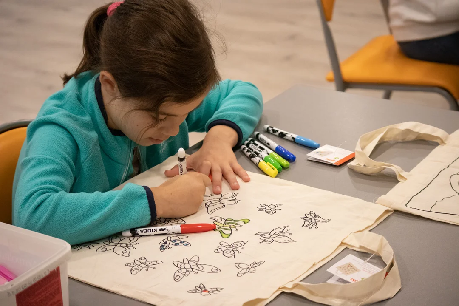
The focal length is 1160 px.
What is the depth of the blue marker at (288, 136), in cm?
195.3
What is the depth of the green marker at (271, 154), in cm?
188.2
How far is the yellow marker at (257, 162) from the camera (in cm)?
186.5
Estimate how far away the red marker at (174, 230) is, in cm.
168.9
